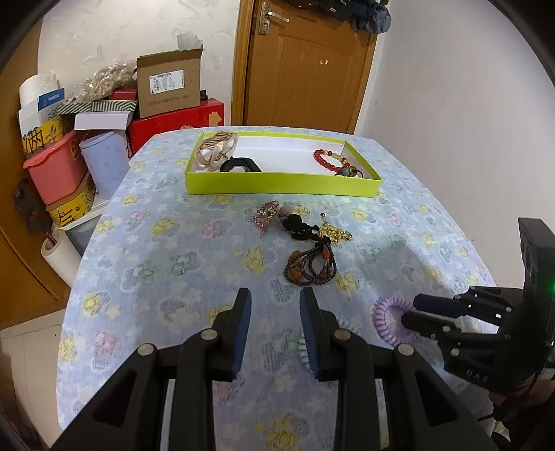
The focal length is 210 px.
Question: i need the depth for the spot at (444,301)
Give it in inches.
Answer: Around 5.8 inches.

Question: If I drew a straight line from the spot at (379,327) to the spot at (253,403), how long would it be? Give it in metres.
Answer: Around 0.123 metres.

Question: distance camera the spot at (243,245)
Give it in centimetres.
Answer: Around 21.2 centimetres.

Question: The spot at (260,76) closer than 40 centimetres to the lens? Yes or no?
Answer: No.

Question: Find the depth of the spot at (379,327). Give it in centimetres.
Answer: Around 16.1 centimetres.

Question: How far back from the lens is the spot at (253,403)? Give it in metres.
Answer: Around 0.115 metres.

